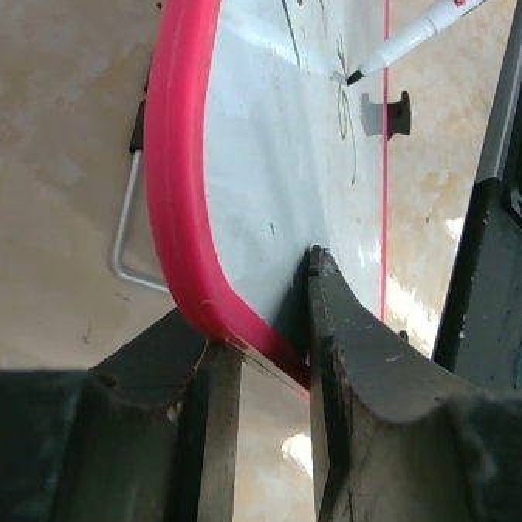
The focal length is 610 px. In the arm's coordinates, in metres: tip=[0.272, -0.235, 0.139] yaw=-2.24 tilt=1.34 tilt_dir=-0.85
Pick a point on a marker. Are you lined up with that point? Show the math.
Marker: at (446, 13)
Where the gripper would land if lowered vertically: (272, 269)
Offset right in the picture ≈ 0.068 m
Offset up in the picture ≈ 0.104 m
Picture right, in the arm's axes = (cos(yaw), sin(yaw)) = (cos(-2.24), sin(-2.24)) = (-0.620, -0.784)
Picture up, in the arm's axes = (-sin(yaw), cos(yaw)) = (0.784, -0.620)
Move = offset right * picture right + offset up * picture up = 0.068 * (-0.620, -0.784) + 0.104 * (0.784, -0.620) = (0.039, -0.118) m
Target = tip + move = (0.272, -0.235) + (0.039, -0.118) = (0.311, -0.353) m
Distance to move = sqrt(0.039^2 + (-0.118)^2) = 0.124 m
Lined up (within 0.02 m)? 0.124 >= 0.02, so no
